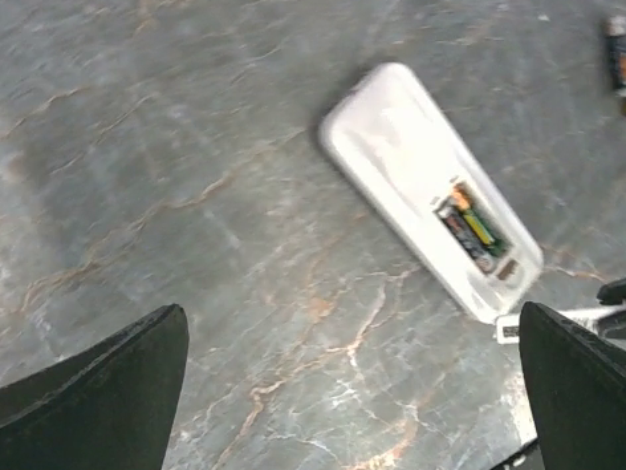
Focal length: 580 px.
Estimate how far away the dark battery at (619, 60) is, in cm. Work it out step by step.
Real size ≈ 4.3 cm
Endpoints: (615, 16), (624, 98)
Size in the image = √((624 − 615)² + (98 − 16)²) = 82 px
Depth = focal length × real size / size in the image = 580 × 4.3 / 82 = 30.4 cm
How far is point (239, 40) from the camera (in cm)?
22.3
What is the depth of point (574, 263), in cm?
32.2
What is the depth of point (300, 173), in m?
0.243
